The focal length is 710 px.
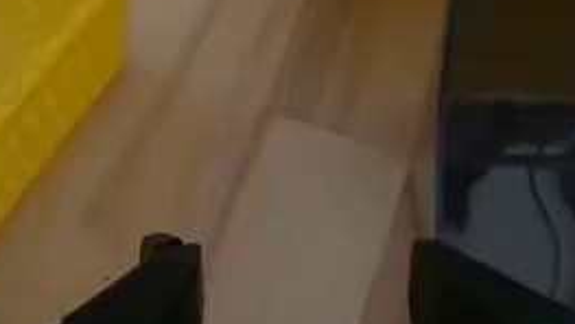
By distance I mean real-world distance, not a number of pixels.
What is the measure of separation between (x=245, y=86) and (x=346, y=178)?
1.65 inches

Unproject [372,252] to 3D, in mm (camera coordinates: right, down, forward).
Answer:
(23, 25, 200)

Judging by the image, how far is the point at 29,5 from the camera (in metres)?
0.222

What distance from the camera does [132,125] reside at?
0.212 m

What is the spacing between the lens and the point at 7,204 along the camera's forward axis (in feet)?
0.631

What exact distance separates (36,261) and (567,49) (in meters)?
0.156

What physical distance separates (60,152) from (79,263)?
0.035 m

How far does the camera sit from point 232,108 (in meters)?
0.214

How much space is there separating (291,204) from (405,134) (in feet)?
0.131

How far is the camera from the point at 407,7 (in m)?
0.227

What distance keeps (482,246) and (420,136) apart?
0.118 ft

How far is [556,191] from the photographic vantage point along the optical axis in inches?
8.12

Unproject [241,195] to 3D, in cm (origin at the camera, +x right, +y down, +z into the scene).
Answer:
(-1.4, 1.0, 20.5)

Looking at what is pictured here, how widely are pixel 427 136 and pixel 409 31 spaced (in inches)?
1.40

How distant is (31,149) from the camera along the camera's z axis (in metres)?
0.185

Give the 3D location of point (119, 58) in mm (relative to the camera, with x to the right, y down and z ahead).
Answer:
(-50, -30, 205)

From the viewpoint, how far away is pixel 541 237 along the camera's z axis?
201 mm

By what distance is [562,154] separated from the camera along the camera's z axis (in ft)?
0.689
